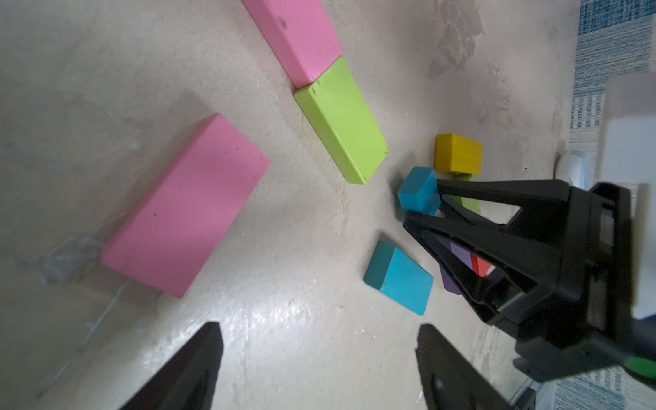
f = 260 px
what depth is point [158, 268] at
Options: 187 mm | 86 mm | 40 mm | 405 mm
86 mm

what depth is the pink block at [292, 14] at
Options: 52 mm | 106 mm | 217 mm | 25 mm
106 mm

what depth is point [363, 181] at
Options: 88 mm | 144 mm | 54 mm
144 mm

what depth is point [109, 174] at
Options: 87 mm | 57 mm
87 mm

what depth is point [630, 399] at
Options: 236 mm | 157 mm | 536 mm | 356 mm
536 mm

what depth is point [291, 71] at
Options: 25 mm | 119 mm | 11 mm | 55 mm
119 mm

